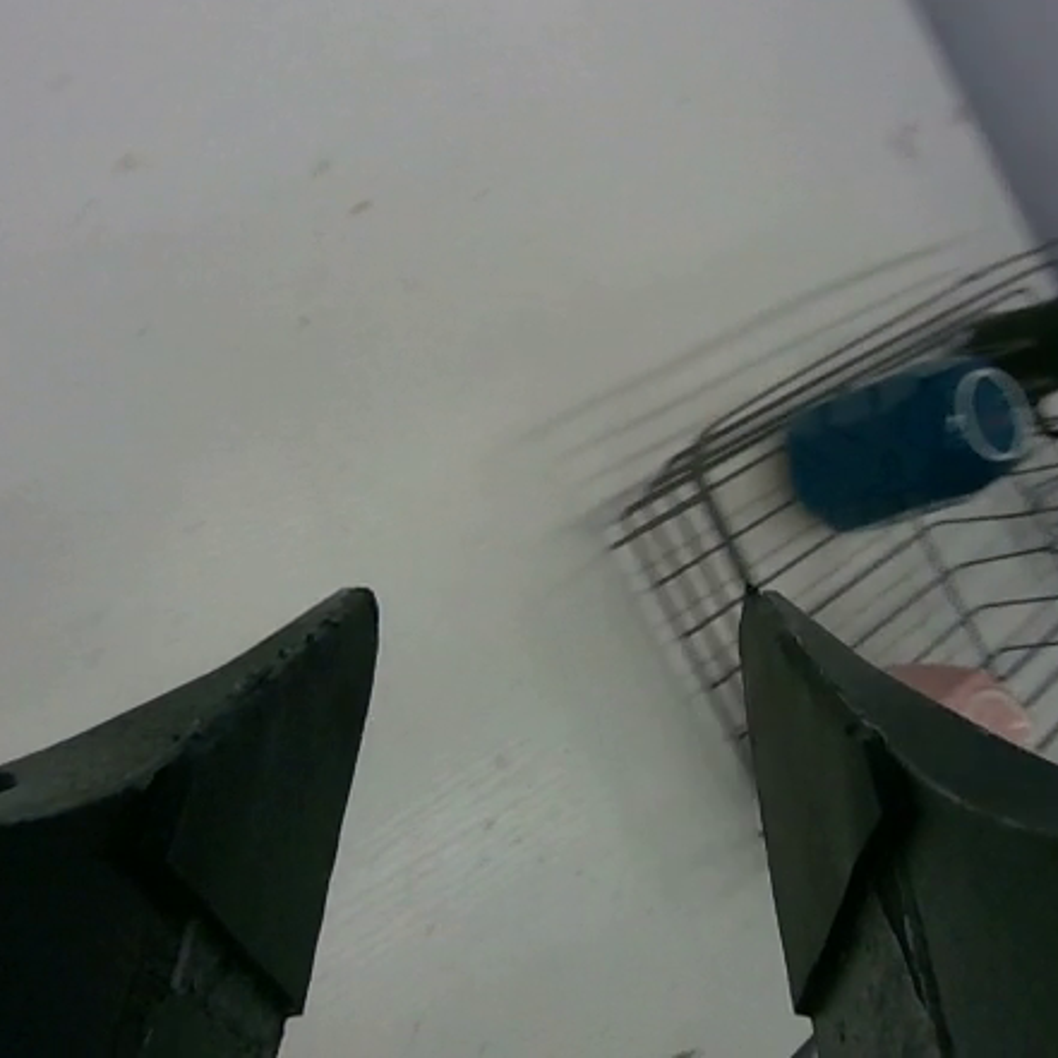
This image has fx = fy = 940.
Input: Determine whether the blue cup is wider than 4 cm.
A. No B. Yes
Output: B
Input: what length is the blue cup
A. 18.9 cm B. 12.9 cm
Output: B
